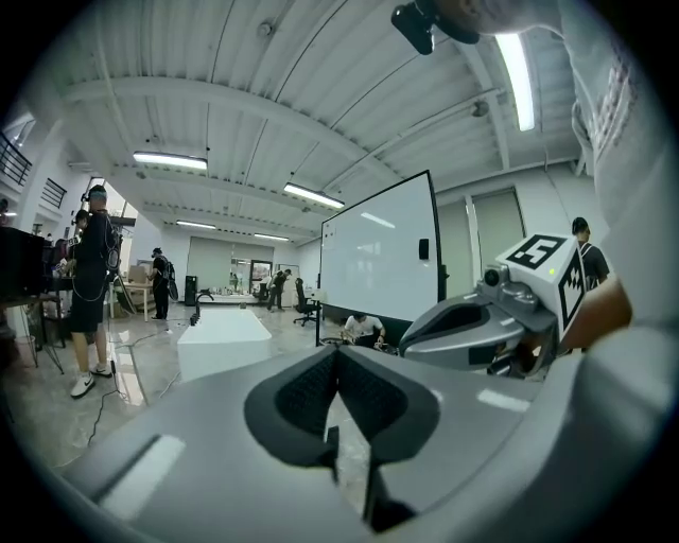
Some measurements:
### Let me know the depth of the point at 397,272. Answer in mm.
~929 mm

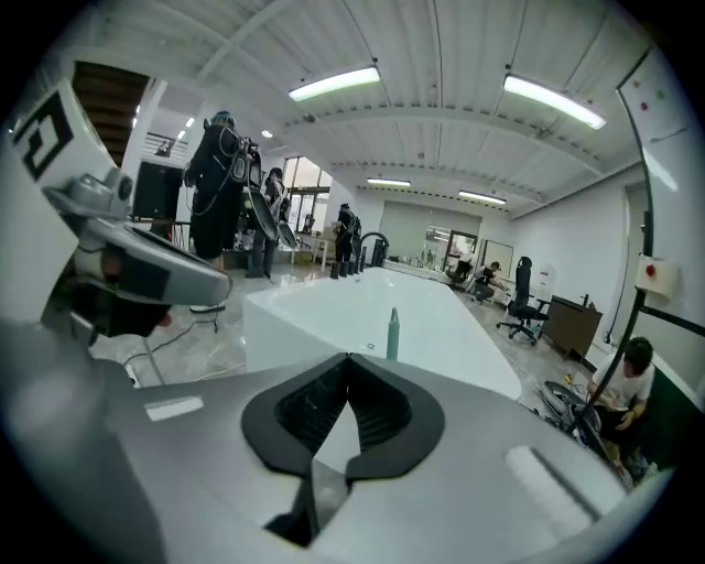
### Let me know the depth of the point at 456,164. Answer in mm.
~2748 mm

